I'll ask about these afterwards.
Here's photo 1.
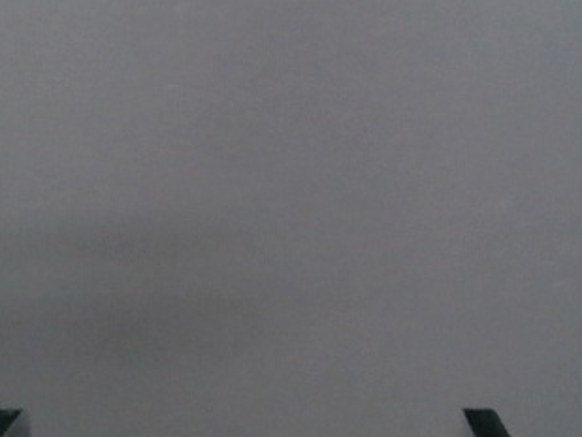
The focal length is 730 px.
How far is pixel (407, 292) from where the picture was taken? 0.635 meters.
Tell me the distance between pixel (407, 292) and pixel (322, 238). About 0.088 meters.
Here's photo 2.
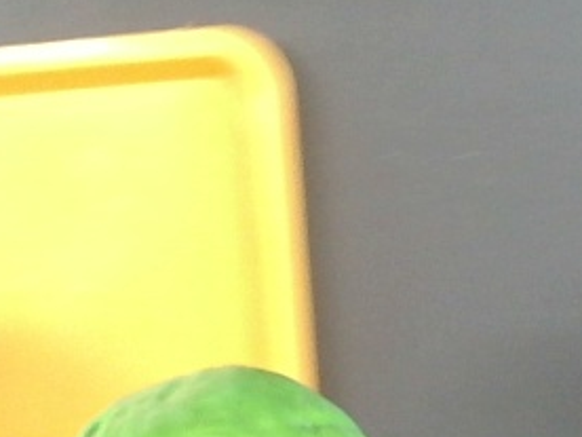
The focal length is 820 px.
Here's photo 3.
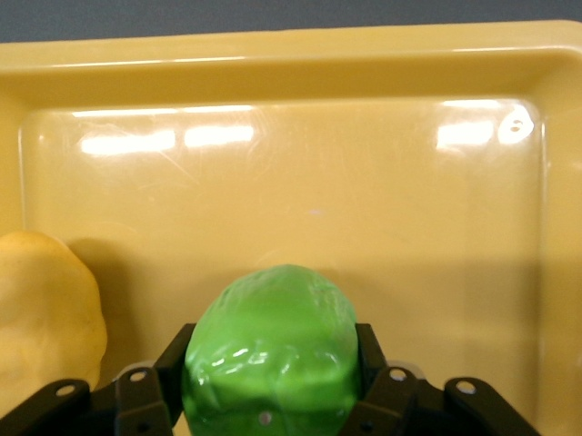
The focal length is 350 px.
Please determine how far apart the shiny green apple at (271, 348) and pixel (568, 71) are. Close to 0.178 meters.
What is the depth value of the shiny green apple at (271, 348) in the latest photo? Roughly 0.109 meters.
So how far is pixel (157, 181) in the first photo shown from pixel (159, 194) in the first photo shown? The distance is about 0.012 meters.
